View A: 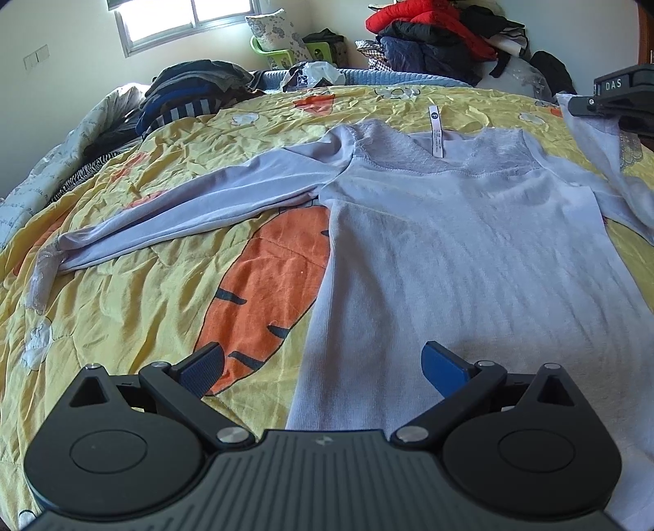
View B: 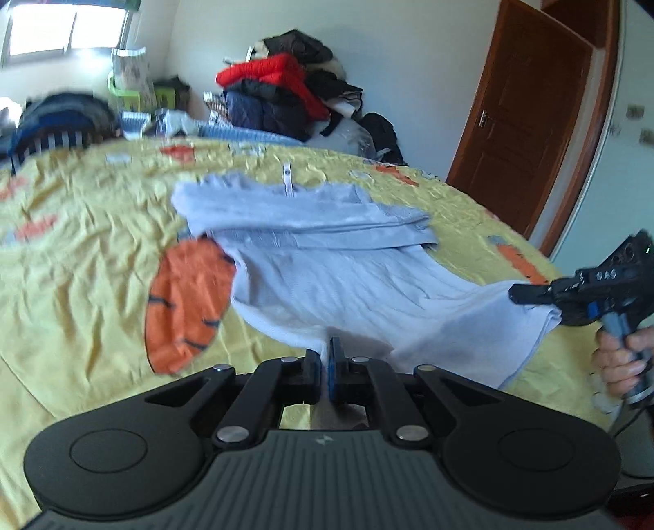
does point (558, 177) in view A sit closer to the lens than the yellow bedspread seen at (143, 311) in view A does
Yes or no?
No.

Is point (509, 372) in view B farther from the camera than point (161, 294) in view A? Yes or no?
No.

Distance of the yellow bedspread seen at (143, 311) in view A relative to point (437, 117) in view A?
419 mm.

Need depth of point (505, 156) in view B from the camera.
1939 mm.

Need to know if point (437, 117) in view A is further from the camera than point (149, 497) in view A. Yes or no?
Yes.

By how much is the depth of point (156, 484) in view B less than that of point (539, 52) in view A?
1104 mm.

